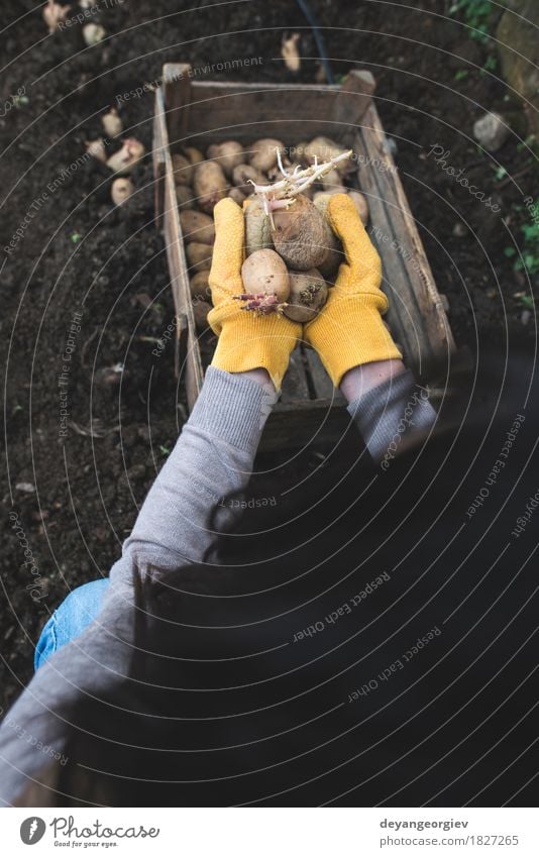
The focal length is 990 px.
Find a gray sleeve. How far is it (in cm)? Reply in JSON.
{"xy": [392, 415], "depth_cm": 100.0}
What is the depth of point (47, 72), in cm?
146.9
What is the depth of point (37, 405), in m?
1.29
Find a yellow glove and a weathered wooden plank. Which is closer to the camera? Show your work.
Yellow glove: pixel (228, 312), depth: about 103.5 cm
Weathered wooden plank: pixel (180, 280), depth: about 120.1 cm
Depths: 103.5 < 120.1
Closer: yellow glove
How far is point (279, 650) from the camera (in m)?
0.81
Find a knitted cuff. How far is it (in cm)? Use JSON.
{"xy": [351, 336], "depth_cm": 104.7}
